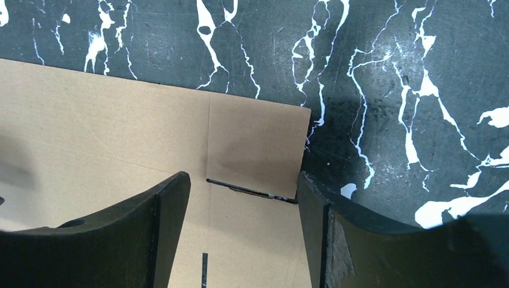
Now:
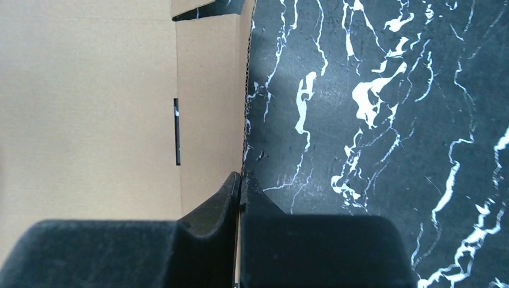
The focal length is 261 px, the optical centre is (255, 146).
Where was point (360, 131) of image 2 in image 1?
hidden
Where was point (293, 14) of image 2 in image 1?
[318, 105]
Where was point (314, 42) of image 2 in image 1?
[353, 144]
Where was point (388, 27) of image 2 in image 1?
[487, 120]
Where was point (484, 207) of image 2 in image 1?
out of view
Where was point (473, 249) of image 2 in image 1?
out of view
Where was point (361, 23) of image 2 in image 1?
[434, 116]
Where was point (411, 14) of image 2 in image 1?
out of view
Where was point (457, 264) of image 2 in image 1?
out of view
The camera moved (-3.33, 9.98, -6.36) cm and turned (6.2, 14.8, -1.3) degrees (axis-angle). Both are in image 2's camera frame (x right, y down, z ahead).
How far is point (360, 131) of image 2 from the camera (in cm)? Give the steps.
Match in image 1: hidden, so can't triangulate
Depth by eye: about 22.4 cm
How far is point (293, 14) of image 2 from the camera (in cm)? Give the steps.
Match in image 1: (318, 105)
Lens distortion: small
With the camera's turn undone = (318, 105) rotated by (-6.2, -14.8, 1.3) degrees = (250, 135)
Disparity in y = 135 - 14 = 121 px
Pixels from centre = 135 - 146 = -11 px
Depth = (focal length * move down - pixels from centre * move ahead) / disparity = (261 * 9.98 - (-11) * (-6.36)) / 121 = (2604.78 - 69.96) / 121 = 2534.82 / 121 = 20.9 cm
